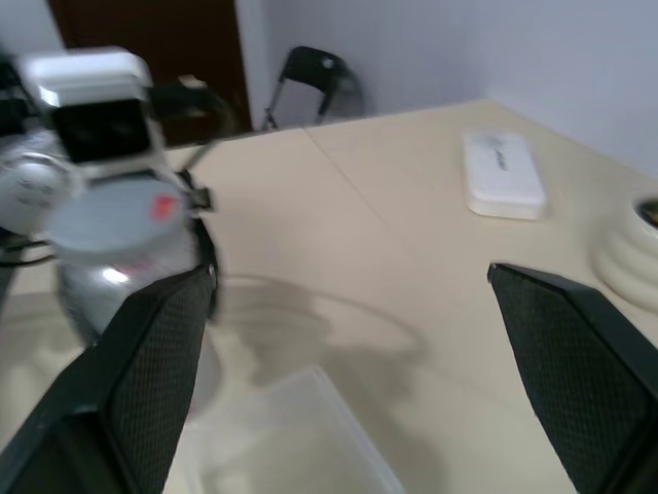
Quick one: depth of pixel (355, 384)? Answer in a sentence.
It's about 31 cm away.
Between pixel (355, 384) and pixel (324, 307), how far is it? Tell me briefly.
Roughly 8 cm in a straight line.
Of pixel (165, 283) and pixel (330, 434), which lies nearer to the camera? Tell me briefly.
pixel (165, 283)
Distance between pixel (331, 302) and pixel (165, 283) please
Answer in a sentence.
It comes to 31 cm.
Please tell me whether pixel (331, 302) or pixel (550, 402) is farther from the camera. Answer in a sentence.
Pixel (331, 302) is deeper.
